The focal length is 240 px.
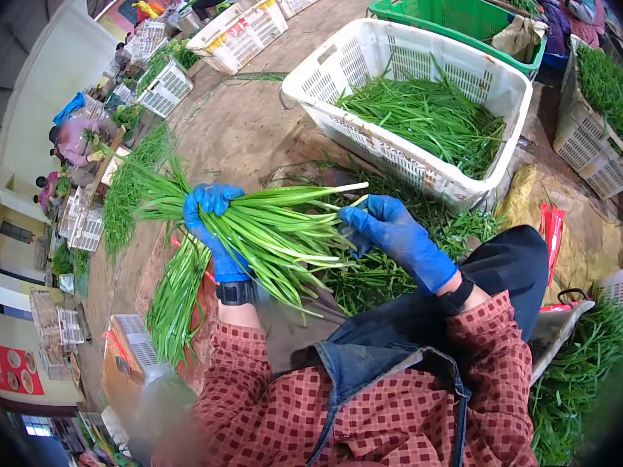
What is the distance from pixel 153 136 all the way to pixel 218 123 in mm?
766

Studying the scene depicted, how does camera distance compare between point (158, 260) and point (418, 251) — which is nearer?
point (418, 251)

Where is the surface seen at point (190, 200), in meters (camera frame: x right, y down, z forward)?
(-0.167, -0.044, 0.297)

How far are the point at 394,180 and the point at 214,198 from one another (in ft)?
2.01

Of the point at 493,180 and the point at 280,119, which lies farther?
the point at 280,119

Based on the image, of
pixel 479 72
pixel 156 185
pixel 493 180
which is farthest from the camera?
pixel 479 72

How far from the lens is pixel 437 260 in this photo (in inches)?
10.11

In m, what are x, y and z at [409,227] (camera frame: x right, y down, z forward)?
(0.111, -0.006, 0.256)

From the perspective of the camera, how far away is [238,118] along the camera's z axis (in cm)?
116.3

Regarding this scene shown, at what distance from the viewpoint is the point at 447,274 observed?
0.25 m

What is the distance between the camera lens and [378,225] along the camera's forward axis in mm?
264

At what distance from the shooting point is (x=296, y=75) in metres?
0.64

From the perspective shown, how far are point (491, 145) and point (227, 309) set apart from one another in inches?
31.37

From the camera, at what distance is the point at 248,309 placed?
342 mm

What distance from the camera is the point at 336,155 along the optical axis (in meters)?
0.87

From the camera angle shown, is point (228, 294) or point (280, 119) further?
point (280, 119)

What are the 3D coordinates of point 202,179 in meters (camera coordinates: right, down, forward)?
(-0.572, -0.279, 1.138)

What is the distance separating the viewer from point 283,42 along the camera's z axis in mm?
1247

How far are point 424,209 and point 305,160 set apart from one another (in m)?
0.52

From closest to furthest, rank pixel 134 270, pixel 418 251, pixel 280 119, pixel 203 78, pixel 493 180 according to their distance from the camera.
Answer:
pixel 418 251 < pixel 493 180 < pixel 280 119 < pixel 134 270 < pixel 203 78

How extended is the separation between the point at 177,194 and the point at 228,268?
13.5 centimetres

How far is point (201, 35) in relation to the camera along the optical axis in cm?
119.4

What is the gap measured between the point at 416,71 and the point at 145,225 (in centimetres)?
168.5
